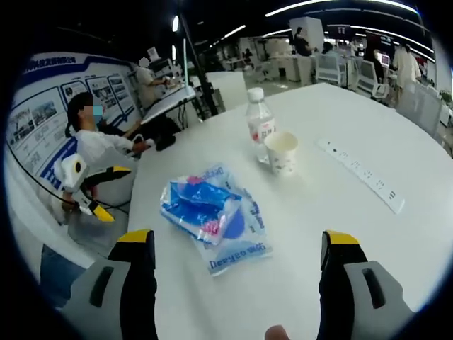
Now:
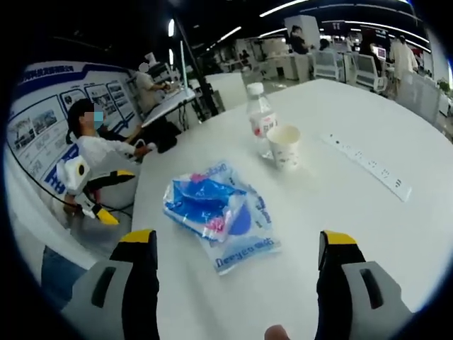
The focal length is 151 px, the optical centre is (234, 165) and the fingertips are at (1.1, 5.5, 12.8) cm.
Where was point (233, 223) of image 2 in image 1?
[227, 227]
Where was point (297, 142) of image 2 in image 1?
[294, 149]
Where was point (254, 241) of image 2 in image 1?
[247, 246]
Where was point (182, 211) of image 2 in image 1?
[179, 212]
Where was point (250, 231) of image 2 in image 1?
[243, 235]
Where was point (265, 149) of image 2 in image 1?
[262, 154]
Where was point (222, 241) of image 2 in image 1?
[216, 244]
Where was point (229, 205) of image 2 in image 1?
[224, 209]
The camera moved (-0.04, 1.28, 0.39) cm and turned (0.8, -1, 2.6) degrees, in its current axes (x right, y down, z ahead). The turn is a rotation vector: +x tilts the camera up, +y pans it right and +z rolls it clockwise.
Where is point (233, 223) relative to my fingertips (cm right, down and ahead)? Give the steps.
Same point in image 1: (227, 227)
Lens distortion: small
Without the rotation = (227, 227) rotated by (-0.8, 1, -2.6) degrees = (232, 230)
Parallax in y = 230 − 223 = 7 px, too small to triangulate
Estimated depth ≈ 22.4 cm
Right of the camera ≈ -0.2 cm
Down from the camera ≈ 9.1 cm
Offset = (right, down, depth) − fingertips = (-0.2, 9.1, 22.4) − (1.1, 5.5, 12.8) = (-1.3, 3.6, 9.6) cm
Between the fingers? no
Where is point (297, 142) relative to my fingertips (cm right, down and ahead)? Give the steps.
Same point in image 1: (294, 149)
Lens distortion: small
Without the rotation = (294, 149) rotated by (-0.8, 1, -2.6) degrees = (296, 148)
Parallax in y = 148 − 142 = 6 px, too small to triangulate
Estimated depth ≈ 25.4 cm
Right of the camera ≈ 11.4 cm
Down from the camera ≈ -4.3 cm
Offset = (right, down, depth) − fingertips = (11.4, -4.3, 25.4) − (1.1, 5.5, 12.8) = (10.3, -9.8, 12.6) cm
Between the fingers? no
